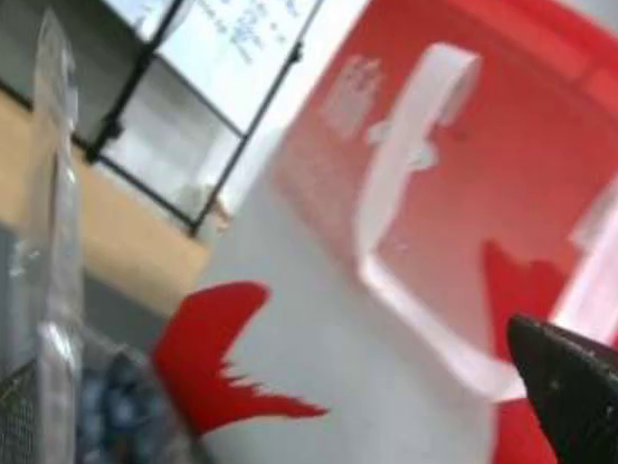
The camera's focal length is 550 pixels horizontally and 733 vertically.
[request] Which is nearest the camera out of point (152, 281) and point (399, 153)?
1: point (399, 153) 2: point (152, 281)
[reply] 1
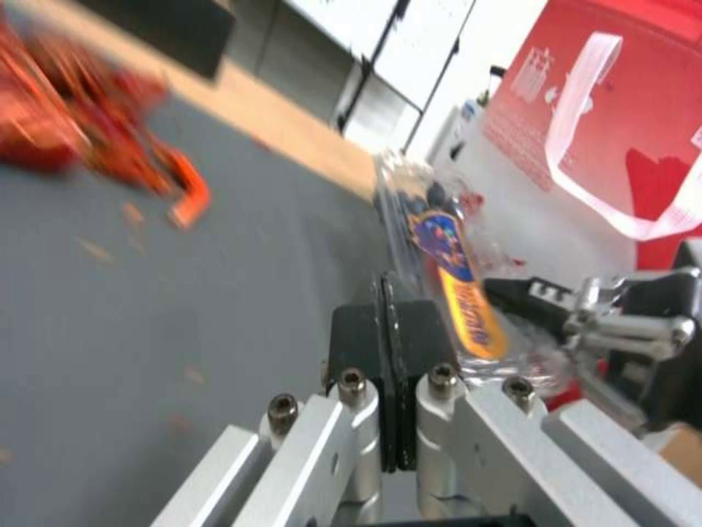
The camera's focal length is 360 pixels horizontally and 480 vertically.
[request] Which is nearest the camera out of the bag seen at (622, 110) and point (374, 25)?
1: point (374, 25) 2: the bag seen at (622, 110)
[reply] 2
